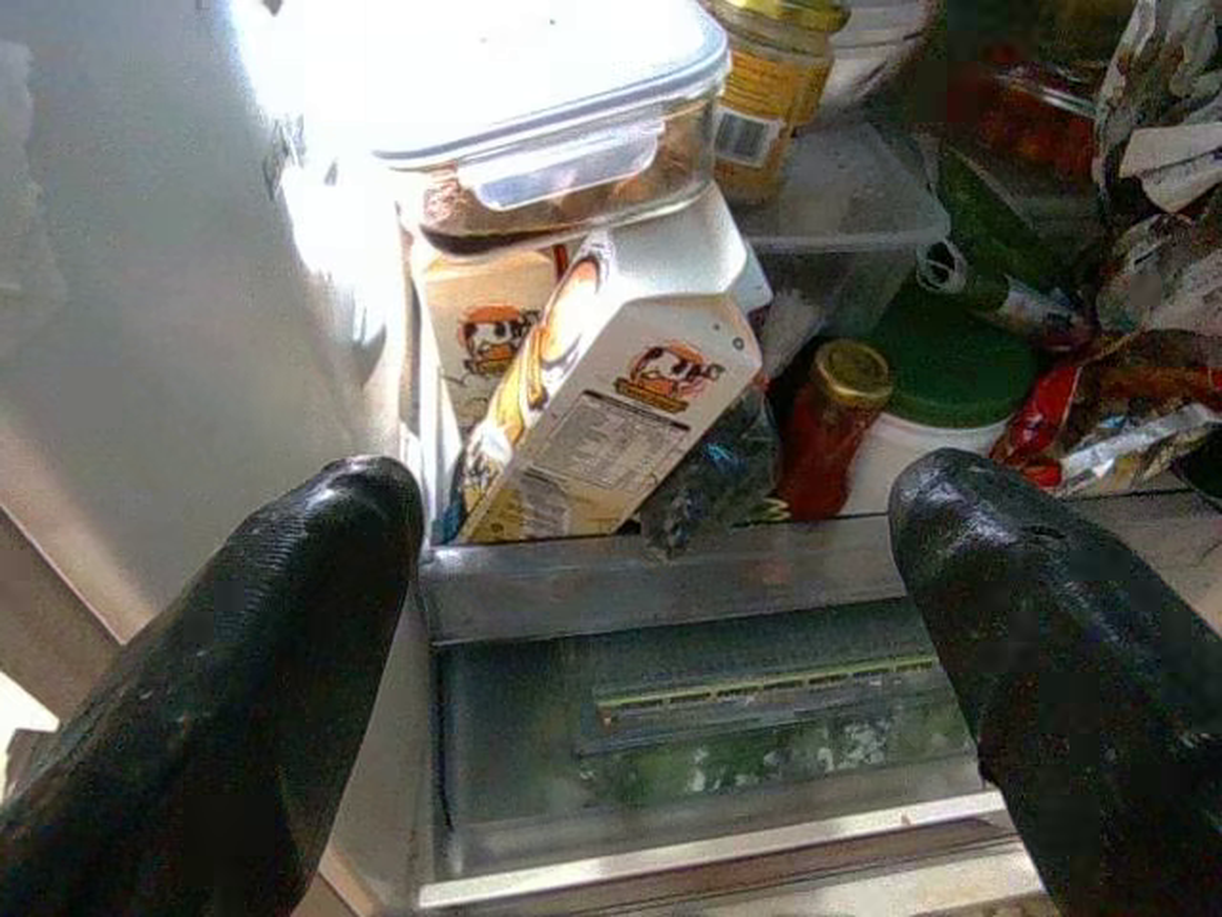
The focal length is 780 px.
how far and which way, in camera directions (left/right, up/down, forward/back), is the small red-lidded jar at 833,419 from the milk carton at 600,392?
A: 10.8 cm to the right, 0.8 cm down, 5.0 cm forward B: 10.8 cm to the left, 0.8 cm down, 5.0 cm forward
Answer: A: 10.8 cm to the right, 0.8 cm down, 5.0 cm forward
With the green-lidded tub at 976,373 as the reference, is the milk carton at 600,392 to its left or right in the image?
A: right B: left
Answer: B: left
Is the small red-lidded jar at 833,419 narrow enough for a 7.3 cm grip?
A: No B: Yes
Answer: B: Yes
